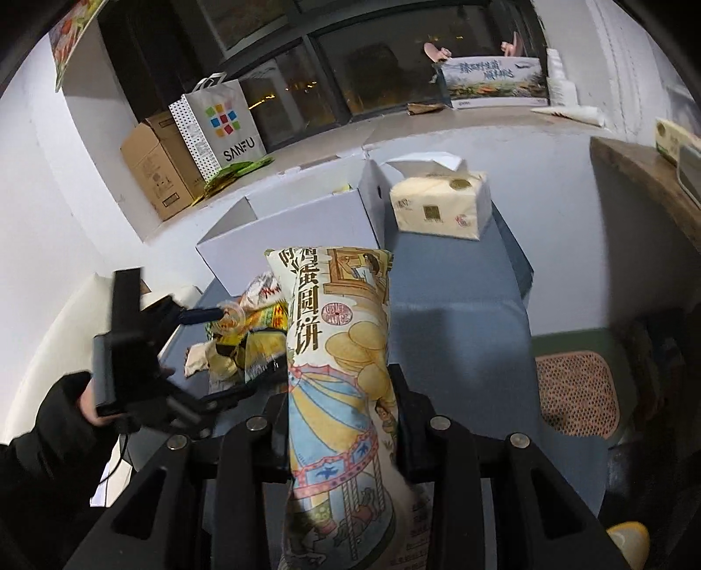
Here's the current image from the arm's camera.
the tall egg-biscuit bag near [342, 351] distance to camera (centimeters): 9.3
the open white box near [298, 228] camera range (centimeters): 34.8
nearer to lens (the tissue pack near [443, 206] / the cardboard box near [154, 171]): tissue pack
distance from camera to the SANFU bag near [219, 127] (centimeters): 77.2
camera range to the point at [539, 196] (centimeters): 40.3
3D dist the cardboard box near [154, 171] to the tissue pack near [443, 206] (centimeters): 98.5
